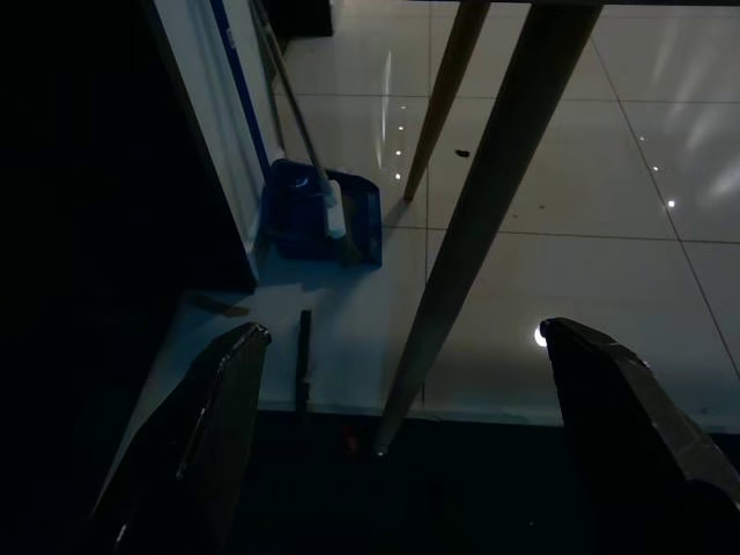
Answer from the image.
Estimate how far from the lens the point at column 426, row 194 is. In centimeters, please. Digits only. 119.9
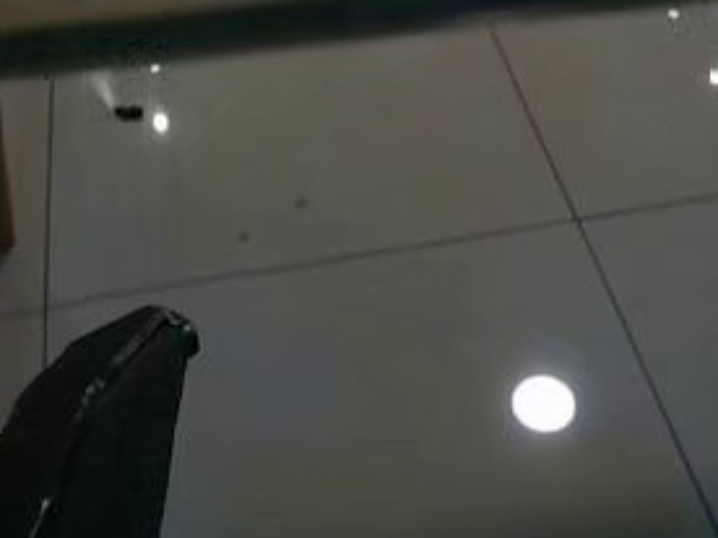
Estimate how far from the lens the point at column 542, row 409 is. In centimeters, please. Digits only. 102.6
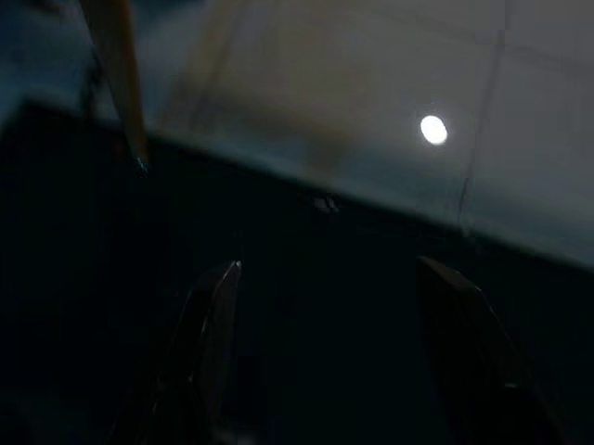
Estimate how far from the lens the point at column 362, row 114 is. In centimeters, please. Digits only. 83.3
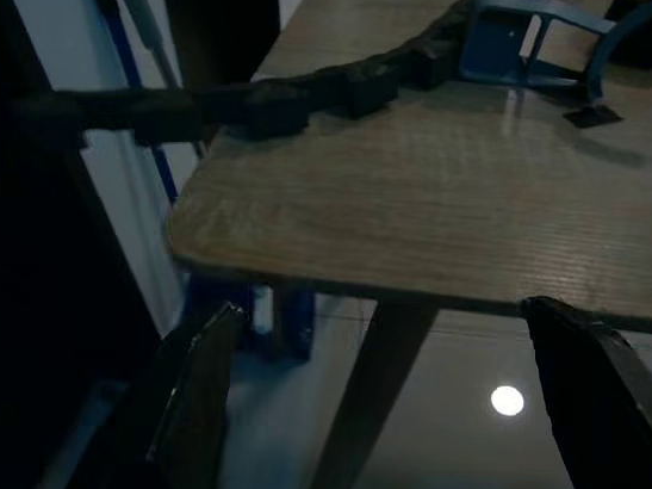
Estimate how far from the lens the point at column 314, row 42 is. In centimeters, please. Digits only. 37.3
